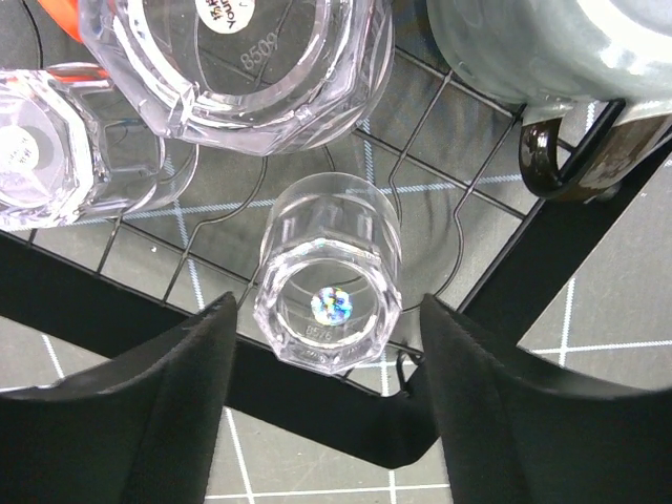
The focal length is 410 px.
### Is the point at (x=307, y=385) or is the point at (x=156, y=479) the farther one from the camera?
Looks like the point at (x=307, y=385).

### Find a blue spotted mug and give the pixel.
I can't find the blue spotted mug in this picture.

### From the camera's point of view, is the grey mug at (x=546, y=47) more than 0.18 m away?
No

